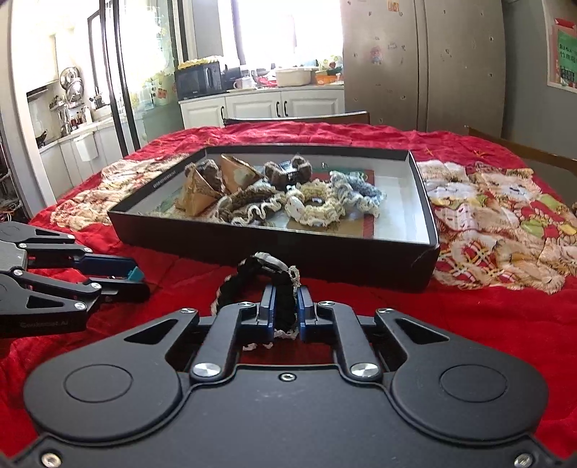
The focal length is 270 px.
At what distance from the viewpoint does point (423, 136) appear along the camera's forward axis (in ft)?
1.645

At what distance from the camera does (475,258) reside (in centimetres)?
19.2

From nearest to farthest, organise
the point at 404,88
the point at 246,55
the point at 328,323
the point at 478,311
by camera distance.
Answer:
the point at 328,323 < the point at 478,311 < the point at 404,88 < the point at 246,55

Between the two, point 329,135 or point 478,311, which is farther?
point 329,135

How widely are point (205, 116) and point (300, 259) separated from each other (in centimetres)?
206.0

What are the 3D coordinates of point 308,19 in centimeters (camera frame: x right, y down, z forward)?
(17.7, -166.6, 168.6)

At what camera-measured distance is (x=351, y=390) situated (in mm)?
48

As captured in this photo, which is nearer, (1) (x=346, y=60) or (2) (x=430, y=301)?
(2) (x=430, y=301)

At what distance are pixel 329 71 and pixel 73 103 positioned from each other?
340.0 centimetres

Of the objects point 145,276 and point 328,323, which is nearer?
point 328,323

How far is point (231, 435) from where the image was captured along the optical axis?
0.119 ft

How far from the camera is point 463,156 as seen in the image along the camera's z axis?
39.4 cm

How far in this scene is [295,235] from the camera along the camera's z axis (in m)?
0.183

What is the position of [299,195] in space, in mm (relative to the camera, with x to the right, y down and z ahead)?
(13, -31, 265)

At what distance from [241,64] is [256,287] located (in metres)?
2.368

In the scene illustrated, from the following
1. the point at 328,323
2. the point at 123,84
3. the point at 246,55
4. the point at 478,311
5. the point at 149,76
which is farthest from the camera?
the point at 246,55

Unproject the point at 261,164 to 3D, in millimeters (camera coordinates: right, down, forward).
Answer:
(-37, -92, 391)

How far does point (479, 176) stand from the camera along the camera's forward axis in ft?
1.059

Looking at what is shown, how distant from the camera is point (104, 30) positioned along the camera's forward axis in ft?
3.657

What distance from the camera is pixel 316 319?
0.316 ft

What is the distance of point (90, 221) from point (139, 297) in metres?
0.229

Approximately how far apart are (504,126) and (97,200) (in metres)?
1.704

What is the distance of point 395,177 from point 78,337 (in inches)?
15.35
